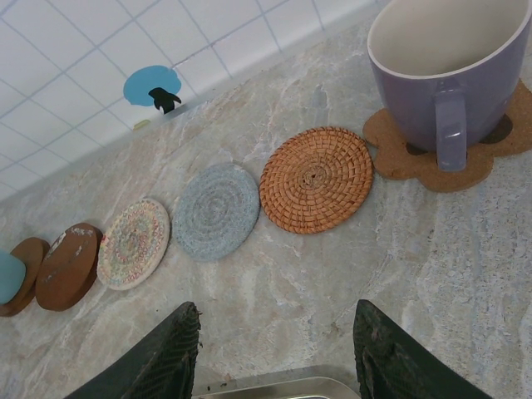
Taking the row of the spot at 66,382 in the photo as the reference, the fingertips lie above it.
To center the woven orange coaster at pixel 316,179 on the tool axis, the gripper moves 1.5 inches right and 1.5 inches down.
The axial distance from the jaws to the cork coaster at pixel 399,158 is 7.0 inches.
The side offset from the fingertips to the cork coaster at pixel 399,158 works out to 3.9 inches right.
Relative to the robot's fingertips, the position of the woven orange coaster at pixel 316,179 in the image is higher.
